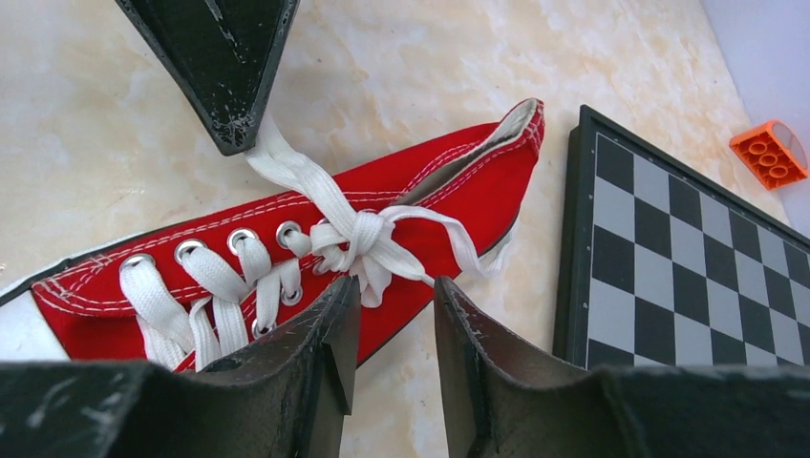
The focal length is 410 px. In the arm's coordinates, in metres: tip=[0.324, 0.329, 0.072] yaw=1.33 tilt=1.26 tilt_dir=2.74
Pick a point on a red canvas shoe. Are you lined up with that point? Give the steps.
Red canvas shoe: at (167, 298)
Where the gripper would land if lowered straight down: (382, 294)
Offset right in the image ~ -0.072 m
Offset up in the image ~ -0.008 m
Image right, in the arm's axes = (cos(yaw), sin(yaw)) = (cos(1.33), sin(1.33)) = (0.238, 0.971)
Image up, in the arm's axes = (-sin(yaw), cos(yaw)) = (-0.971, 0.238)
Move = offset right * image right + offset up * image up = -0.072 * (0.238, 0.971) + (-0.008) * (-0.971, 0.238) = (-0.009, -0.072) m
Target = tip + move = (0.324, 0.329) + (-0.009, -0.072) = (0.315, 0.257) m
Length of the move = sqrt((-0.009)**2 + (-0.072)**2) = 0.073 m
Lined up (within 0.02 m)? 0.073 >= 0.02, so no
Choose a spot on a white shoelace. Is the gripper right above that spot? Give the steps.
White shoelace: at (178, 333)
Where the gripper would land if lowered straight down: (382, 294)
Offset right in the image ~ -0.068 m
Offset up in the image ~ -0.018 m
Image right, in the arm's axes = (cos(yaw), sin(yaw)) = (cos(1.33), sin(1.33)) = (0.238, 0.971)
Image up, in the arm's axes = (-sin(yaw), cos(yaw)) = (-0.971, 0.238)
Move = offset right * image right + offset up * image up = -0.068 * (0.238, 0.971) + (-0.018) * (-0.971, 0.238) = (0.001, -0.070) m
Target = tip + move = (0.324, 0.329) + (0.001, -0.070) = (0.325, 0.259) m
Length of the move = sqrt(0.001**2 + (-0.070)**2) = 0.070 m
Lined up (within 0.02 m)? 0.070 >= 0.02, so no
